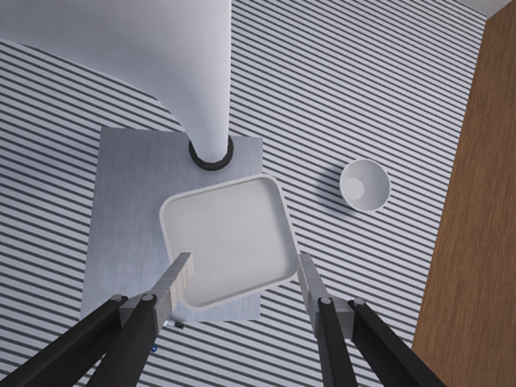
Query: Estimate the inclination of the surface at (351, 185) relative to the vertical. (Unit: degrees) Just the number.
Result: 90
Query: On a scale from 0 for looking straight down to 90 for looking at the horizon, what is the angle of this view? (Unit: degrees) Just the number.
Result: 11
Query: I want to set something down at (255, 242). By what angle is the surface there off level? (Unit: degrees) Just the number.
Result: 0
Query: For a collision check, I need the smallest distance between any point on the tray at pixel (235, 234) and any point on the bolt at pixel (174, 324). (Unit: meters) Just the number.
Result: 0.033
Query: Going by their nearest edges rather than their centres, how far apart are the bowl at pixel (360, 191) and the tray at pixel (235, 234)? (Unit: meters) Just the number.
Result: 0.111
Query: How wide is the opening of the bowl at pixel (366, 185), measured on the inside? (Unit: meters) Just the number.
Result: 0.105
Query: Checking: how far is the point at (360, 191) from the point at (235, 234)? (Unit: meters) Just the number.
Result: 0.290
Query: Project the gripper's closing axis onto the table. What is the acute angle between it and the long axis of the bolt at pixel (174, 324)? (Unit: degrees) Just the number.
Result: 20
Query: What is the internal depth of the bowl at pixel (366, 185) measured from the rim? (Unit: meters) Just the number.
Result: 0.047
